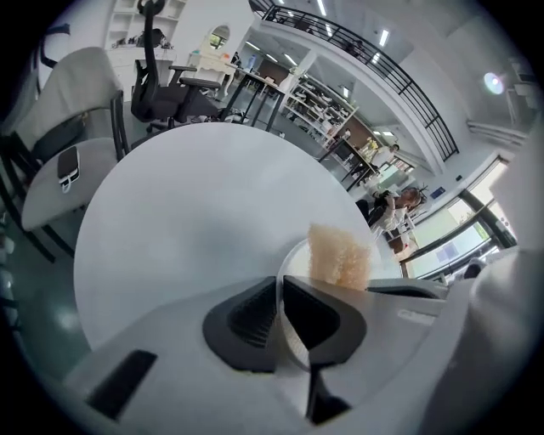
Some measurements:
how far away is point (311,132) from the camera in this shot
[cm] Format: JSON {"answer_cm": 348.2}
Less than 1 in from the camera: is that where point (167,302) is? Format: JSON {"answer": false}
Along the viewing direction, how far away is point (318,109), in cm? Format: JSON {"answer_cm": 289.2}
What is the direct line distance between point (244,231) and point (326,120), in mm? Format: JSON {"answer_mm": 4165}
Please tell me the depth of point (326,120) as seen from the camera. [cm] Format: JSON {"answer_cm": 298.6}
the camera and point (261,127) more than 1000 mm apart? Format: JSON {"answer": true}
